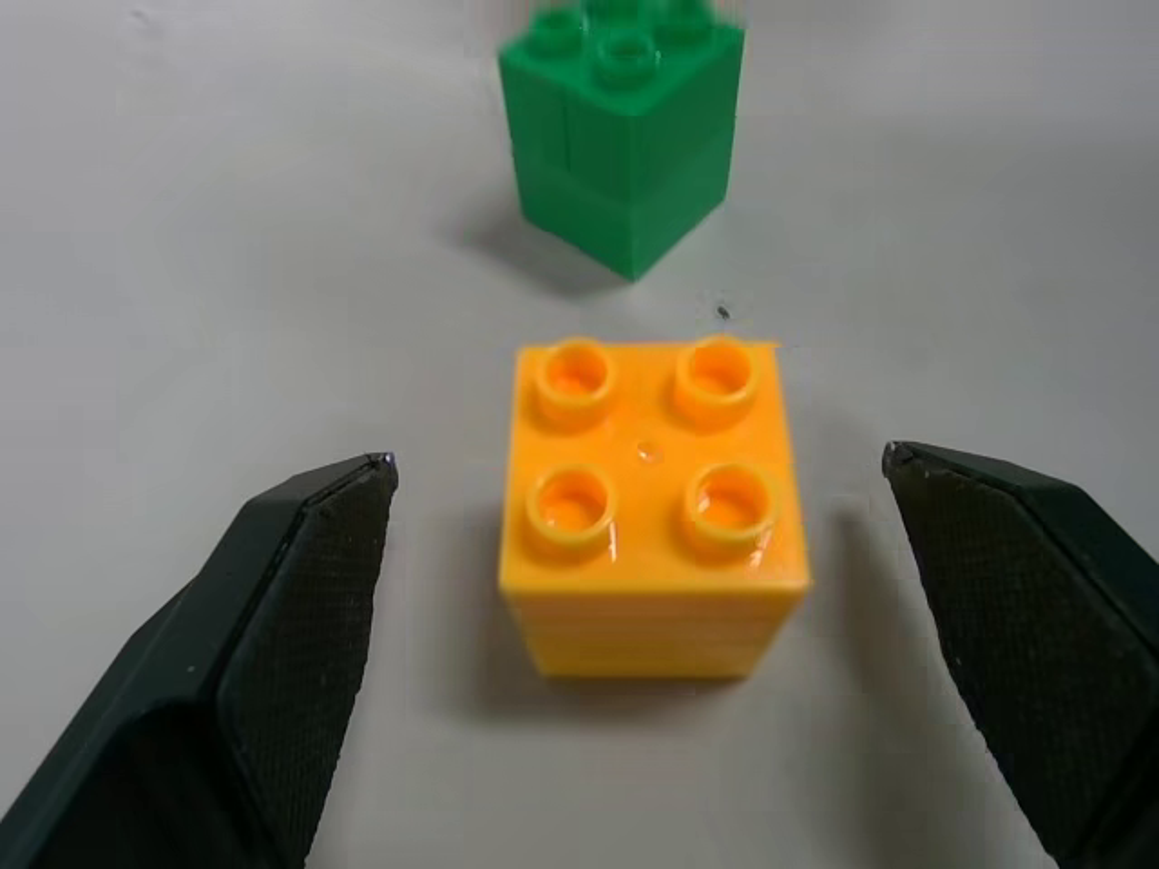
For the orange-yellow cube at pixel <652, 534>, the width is 3.3 centimeters.
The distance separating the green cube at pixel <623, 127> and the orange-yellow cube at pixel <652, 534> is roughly 6.9 centimeters.
